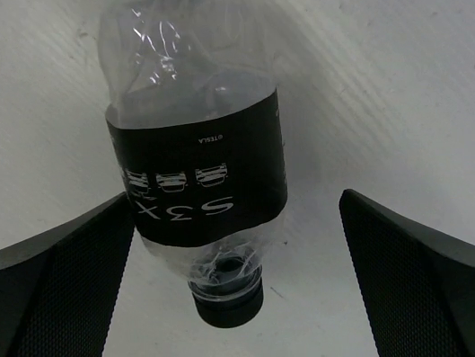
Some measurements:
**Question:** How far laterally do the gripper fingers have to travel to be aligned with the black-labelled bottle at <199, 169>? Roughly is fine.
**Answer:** 1 centimeter left

